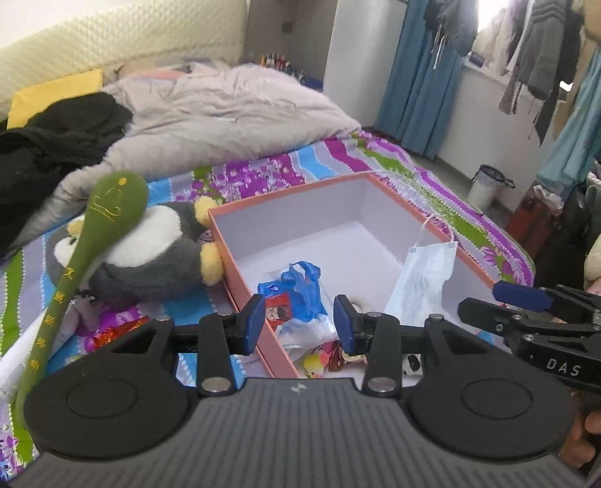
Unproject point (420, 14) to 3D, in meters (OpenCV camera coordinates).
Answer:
(0.943, -1.752, 1.539)

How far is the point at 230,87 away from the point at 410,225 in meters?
0.899

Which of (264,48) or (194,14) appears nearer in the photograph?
(194,14)

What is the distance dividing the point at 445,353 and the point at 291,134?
762mm

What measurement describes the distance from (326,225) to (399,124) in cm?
206.7

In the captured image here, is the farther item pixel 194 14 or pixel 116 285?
pixel 194 14

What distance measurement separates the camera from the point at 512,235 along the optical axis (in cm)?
134.4

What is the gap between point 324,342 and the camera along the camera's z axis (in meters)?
0.327

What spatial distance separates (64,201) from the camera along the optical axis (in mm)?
425

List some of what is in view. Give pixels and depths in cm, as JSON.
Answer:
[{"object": "striped floral bedsheet", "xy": [263, 169], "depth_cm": 63.6}, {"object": "open orange-rimmed cardboard box", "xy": [286, 199], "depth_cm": 45.5}, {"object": "pale blue disposable face mask", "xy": [425, 278], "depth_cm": 36.9}]

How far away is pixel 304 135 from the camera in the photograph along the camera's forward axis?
775 mm

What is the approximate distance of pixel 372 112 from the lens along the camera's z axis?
223.7cm

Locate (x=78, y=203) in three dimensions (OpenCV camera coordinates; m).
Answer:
(-0.463, -0.068, 0.450)

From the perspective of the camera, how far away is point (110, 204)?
32.8cm

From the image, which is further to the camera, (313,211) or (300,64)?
(300,64)

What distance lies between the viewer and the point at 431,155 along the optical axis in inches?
83.65

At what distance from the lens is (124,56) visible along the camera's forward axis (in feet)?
3.891

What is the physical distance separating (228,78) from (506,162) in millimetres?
1986
